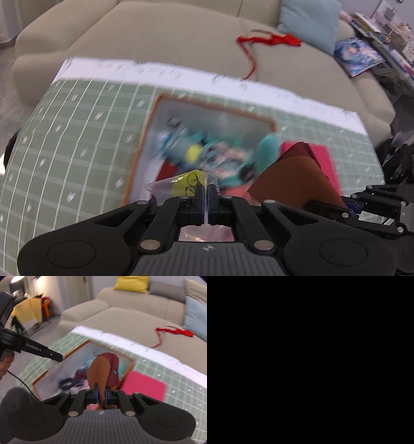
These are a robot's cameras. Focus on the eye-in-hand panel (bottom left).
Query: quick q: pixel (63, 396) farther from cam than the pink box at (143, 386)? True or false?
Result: False.
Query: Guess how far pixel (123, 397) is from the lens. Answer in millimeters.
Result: ~79 millimeters.
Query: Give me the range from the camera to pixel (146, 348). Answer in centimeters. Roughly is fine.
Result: ~51 centimeters.
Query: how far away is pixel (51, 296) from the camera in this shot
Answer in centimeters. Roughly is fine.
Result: ~193 centimeters.
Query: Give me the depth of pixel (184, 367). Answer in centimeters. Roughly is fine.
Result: ~39 centimeters.
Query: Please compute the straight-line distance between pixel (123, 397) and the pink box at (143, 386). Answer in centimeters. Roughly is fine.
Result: ~19 centimeters.
